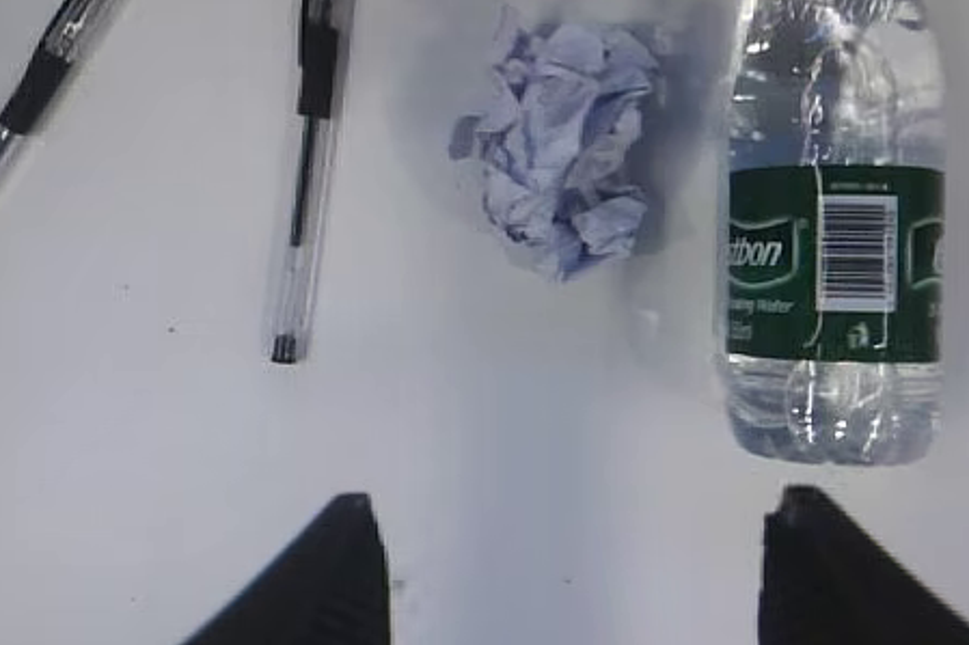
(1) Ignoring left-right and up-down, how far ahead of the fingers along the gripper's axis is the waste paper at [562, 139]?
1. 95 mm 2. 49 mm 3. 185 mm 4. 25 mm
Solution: 3
